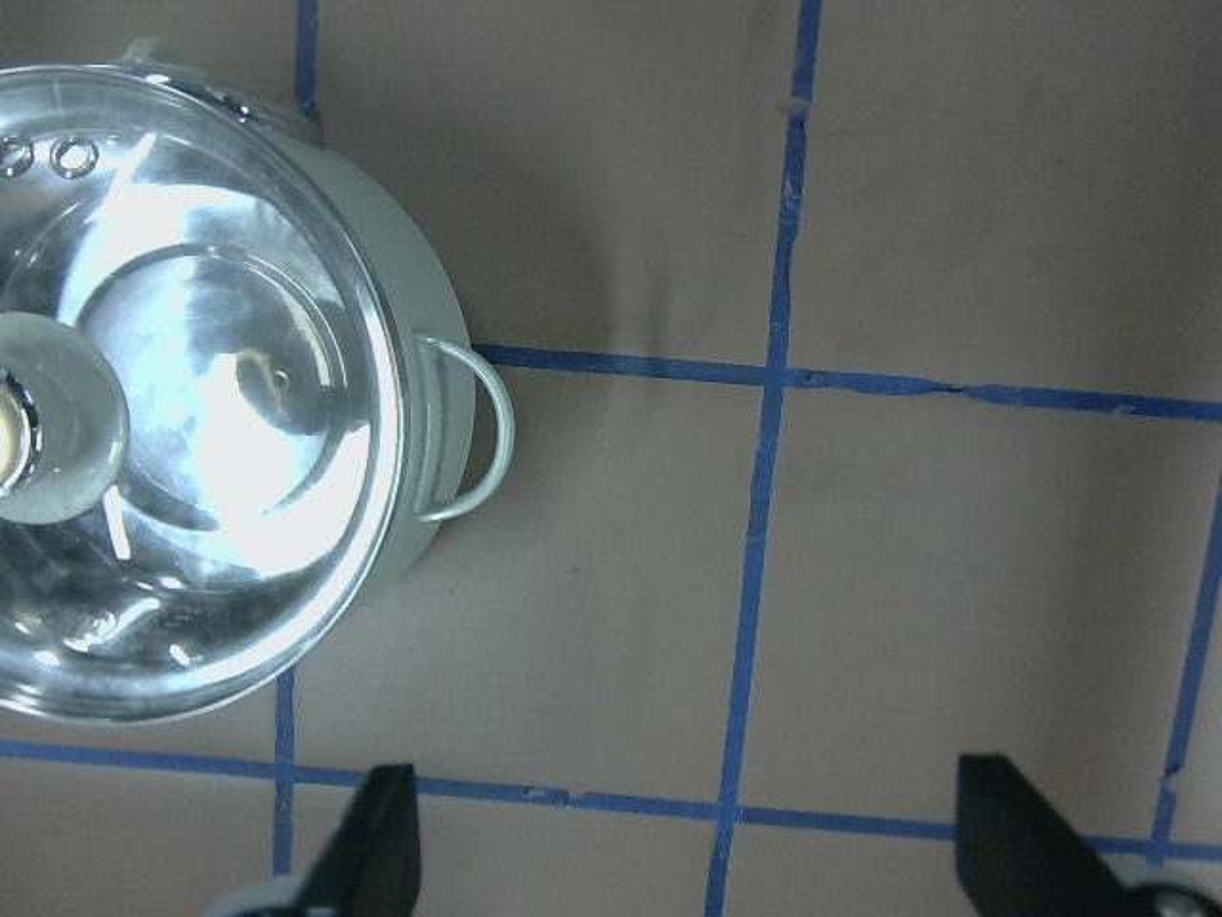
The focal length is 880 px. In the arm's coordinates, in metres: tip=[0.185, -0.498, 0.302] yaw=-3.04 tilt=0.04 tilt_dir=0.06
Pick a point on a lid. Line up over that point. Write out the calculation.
Lid: pixel (163, 234)
Spot straight below the gripper: (661, 518)
Offset right in the image ≈ -0.221 m
Offset up in the image ≈ 0.140 m
Image right, in the arm's axes = (cos(yaw), sin(yaw)) = (cos(-3.04), sin(-3.04)) = (-0.995, -0.101)
Image up, in the arm's axes = (-sin(yaw), cos(yaw)) = (0.101, -0.995)
Move = offset right × image right + offset up × image up = -0.221 × (-0.995, -0.101) + 0.140 × (0.101, -0.995) = (0.234, -0.117) m
New position = tip + move = (0.185, -0.498) + (0.234, -0.117) = (0.419, -0.615) m
Distance to move = √(0.234² + (-0.117)²) = 0.262 m
Already lined up (within 0.02 m)? 0.262 ≥ 0.02, so no
